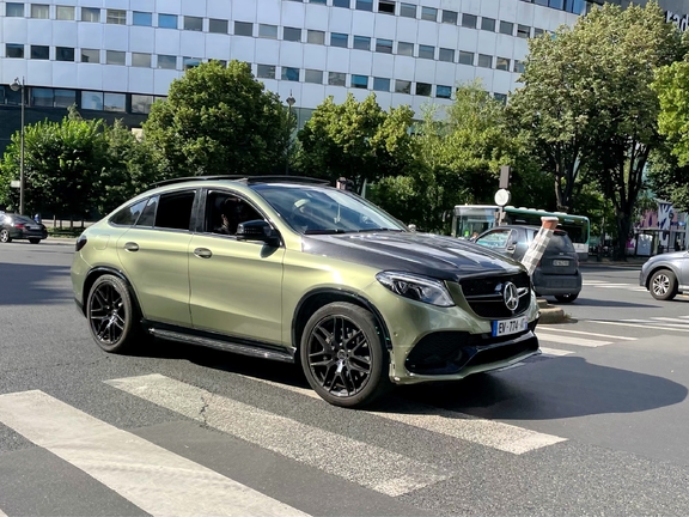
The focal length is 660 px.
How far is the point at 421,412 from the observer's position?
502cm

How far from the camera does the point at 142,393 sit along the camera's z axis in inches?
208

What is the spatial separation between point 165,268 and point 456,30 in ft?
184

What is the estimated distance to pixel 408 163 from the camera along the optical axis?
132ft

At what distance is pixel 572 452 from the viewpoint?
165 inches

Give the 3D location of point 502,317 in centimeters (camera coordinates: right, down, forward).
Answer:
(122, 46, 512)

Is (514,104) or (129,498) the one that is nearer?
(129,498)

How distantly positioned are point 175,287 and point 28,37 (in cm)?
5390

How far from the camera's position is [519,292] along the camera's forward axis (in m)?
5.40

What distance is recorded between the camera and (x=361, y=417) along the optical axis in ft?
15.8

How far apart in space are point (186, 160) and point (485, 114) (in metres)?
18.6

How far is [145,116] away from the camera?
53220 millimetres

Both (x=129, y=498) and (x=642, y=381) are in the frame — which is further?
(x=642, y=381)

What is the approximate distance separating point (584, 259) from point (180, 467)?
38060 millimetres

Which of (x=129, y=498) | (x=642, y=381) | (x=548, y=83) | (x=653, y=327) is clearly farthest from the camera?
(x=548, y=83)

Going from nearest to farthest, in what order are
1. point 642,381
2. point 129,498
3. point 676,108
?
point 129,498 → point 642,381 → point 676,108

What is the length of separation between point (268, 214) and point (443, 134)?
43.3 metres

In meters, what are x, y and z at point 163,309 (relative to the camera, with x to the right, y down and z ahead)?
(-1.71, 0.48, 6.20)

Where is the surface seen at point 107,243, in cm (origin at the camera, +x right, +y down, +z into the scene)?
(-246, -15, 680)

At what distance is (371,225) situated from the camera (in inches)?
239

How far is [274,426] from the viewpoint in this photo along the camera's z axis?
452 cm

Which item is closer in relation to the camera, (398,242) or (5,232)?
(398,242)

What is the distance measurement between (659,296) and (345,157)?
25.8 meters
